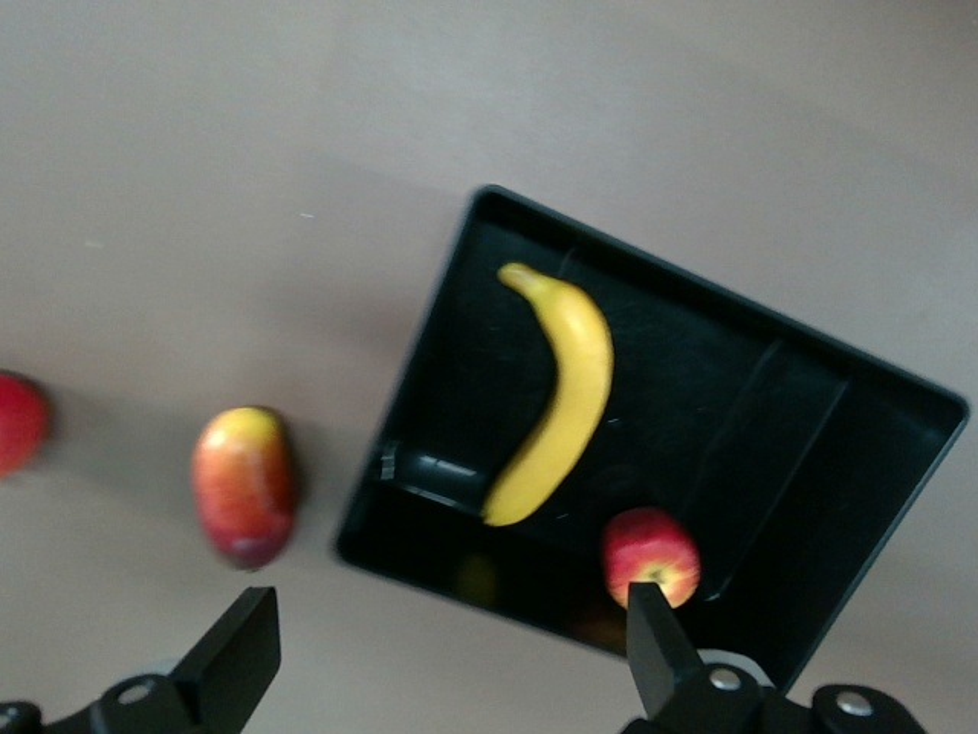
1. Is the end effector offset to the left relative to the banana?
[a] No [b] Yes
[b]
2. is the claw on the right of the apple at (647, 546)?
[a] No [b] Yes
[a]
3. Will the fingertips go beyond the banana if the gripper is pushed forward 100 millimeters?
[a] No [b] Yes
[a]
